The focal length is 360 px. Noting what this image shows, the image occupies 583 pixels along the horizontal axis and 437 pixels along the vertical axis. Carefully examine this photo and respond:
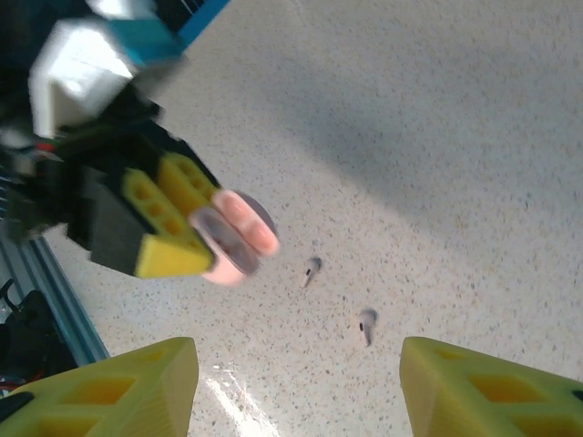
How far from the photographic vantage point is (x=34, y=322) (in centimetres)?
51.7

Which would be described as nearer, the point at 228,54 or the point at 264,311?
the point at 264,311

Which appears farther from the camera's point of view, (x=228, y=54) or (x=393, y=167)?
(x=228, y=54)

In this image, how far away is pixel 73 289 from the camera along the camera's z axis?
52.9 cm

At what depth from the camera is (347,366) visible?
34.8 centimetres

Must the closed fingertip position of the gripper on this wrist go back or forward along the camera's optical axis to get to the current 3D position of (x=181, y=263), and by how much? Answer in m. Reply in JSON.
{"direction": "forward", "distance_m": 0.098}

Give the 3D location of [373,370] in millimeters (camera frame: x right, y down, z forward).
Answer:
(76, 141, 338)

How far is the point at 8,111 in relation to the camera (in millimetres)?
187

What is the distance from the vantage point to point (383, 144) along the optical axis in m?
0.424

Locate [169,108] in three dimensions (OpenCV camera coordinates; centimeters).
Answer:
(-20.9, -19.3, 60.4)

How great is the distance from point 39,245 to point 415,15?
689mm

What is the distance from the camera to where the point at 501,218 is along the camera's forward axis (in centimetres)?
34.5

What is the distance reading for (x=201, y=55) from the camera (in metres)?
0.627

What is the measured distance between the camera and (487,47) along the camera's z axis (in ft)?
1.381

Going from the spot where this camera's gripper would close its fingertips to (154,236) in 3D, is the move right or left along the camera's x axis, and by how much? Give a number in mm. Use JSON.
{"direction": "left", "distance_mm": 70}

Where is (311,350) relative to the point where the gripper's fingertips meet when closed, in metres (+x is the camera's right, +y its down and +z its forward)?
(0.017, 0.097, 0.273)

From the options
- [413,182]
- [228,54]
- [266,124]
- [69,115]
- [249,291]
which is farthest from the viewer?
[228,54]

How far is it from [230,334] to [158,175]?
25.1cm

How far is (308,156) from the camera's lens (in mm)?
460

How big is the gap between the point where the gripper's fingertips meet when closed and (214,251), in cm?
11.4

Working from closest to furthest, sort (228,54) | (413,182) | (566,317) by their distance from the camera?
(566,317) < (413,182) < (228,54)

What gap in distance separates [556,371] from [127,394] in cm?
34.3

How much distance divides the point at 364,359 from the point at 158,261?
9.41 inches

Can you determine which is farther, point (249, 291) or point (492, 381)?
point (249, 291)

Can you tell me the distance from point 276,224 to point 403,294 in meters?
0.170

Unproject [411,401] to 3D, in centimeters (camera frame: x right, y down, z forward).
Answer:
(2.9, 4.4, 8.6)

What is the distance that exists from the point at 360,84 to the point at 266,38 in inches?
8.13
